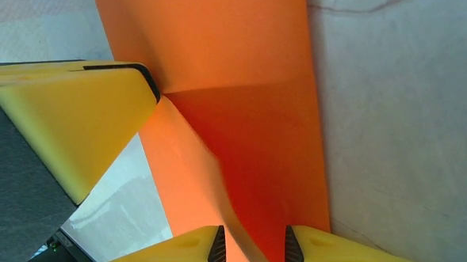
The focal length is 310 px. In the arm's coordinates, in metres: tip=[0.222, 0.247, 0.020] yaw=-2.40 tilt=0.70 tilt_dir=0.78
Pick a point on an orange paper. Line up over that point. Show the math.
Orange paper: pixel (207, 8)
Where the gripper would land: (276, 220)
Gap right in the picture ≈ -0.023 m
Gap up in the picture ≈ 0.063 m
Picture right, in the arm's axes = (cos(yaw), sin(yaw)) = (cos(-2.40), sin(-2.40)) = (-0.737, -0.675)
Picture up, in the arm's axes = (-sin(yaw), cos(yaw)) = (0.675, -0.737)
Move = gap right × picture right + gap up × picture up = -0.023 × (-0.737, -0.675) + 0.063 × (0.675, -0.737) = (0.059, -0.031) m
Goal = tip + move = (0.222, 0.247) + (0.059, -0.031) = (0.281, 0.216) m
Length of the move = √(0.059² + (-0.031)²) = 0.067 m
Lined up before the move (within 0.02 m)? 0.067 ≥ 0.02, so no
